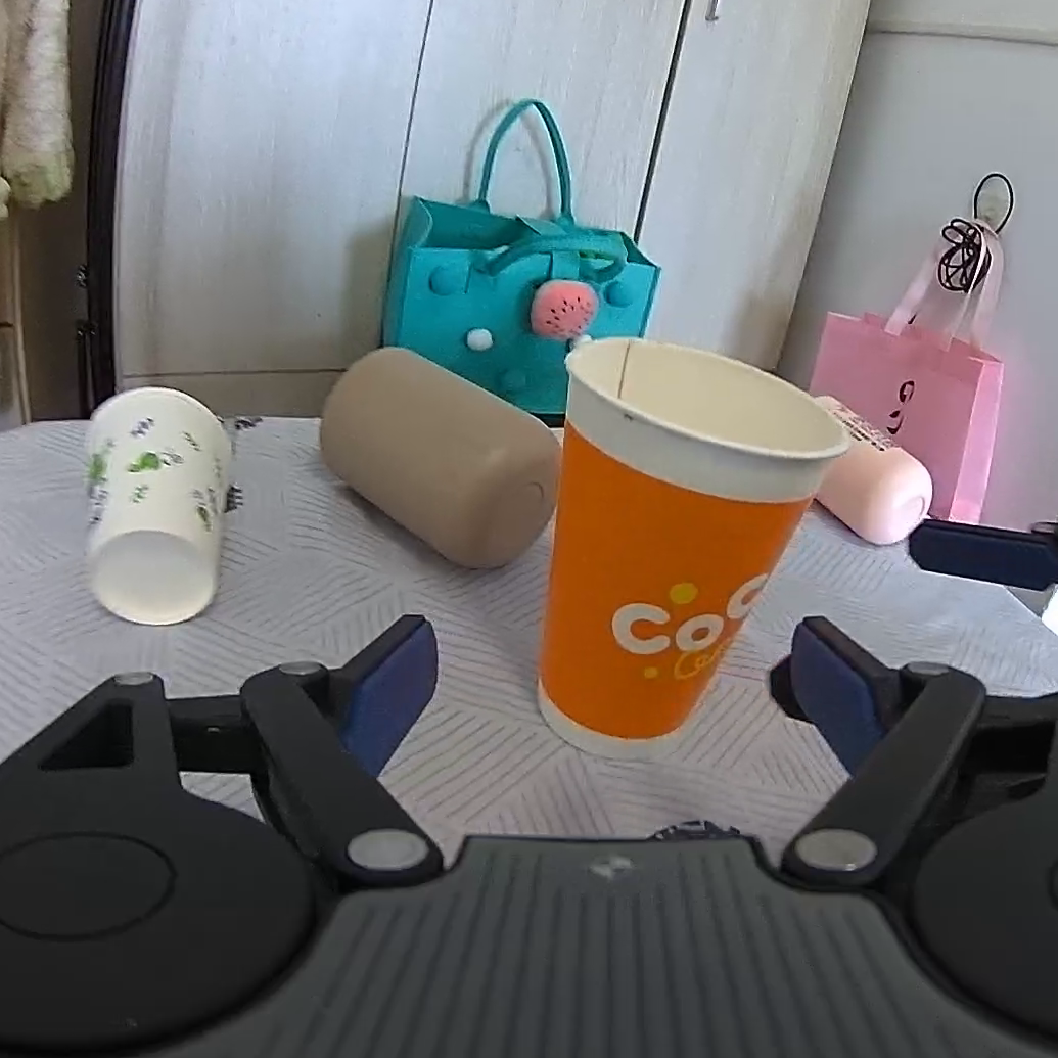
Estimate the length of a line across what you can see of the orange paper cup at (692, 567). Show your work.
Real span ≈ 13.4 cm
Opposite edges: (678, 728), (712, 353)
Span in the image = sqrt((712 - 678)^2 + (728 - 353)^2) = 377 px
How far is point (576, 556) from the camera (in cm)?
23.5
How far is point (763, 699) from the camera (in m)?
0.31
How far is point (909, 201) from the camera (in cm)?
106.7
